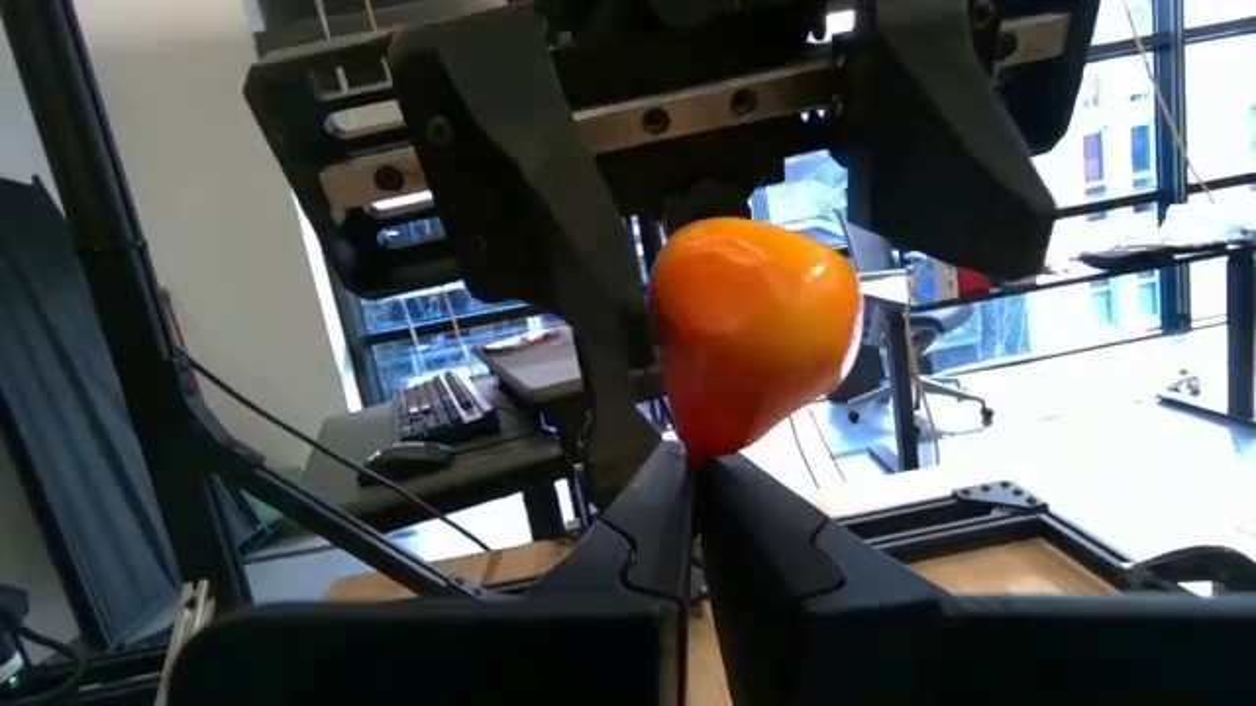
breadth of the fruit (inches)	1.1
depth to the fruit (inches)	3.2
